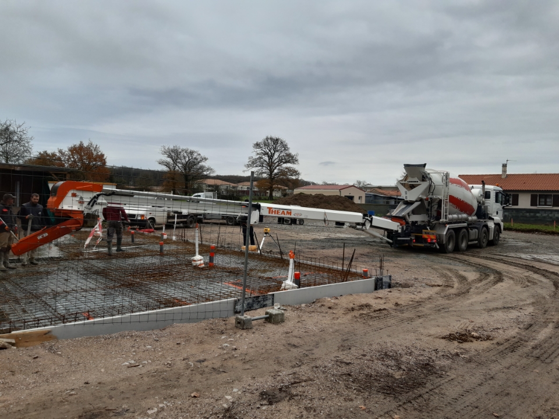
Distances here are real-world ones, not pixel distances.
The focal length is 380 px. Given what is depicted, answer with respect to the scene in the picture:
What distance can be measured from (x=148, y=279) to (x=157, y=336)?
9.60ft

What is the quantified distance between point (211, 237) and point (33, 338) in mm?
13122

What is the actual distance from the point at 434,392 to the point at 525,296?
598cm

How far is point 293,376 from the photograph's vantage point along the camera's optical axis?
4.12 metres

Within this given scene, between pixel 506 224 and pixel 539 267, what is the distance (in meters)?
18.7

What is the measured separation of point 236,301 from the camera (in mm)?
6160

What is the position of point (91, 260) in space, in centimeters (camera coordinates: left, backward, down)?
(468, -952, 126)

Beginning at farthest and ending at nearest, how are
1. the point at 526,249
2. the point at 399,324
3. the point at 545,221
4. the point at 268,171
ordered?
the point at 268,171, the point at 545,221, the point at 526,249, the point at 399,324

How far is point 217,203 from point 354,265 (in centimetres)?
515

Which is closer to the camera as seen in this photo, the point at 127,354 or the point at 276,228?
the point at 127,354

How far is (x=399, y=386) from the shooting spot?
4008mm

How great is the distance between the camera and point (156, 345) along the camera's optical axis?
15.6 feet

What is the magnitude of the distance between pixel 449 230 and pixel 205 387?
44.6 ft

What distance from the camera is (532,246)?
18312mm

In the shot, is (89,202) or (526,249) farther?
(526,249)

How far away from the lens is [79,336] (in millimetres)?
4832

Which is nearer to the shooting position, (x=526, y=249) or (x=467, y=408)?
(x=467, y=408)

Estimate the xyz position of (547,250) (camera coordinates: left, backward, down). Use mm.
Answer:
(-11749, -16797, 1799)

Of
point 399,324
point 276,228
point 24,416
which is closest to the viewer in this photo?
point 24,416

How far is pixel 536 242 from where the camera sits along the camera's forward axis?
66.0 feet

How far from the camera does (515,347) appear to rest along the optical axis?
520cm

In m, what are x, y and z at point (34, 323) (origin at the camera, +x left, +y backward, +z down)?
(3.19, -4.99, 1.49)

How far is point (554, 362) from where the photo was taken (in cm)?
472
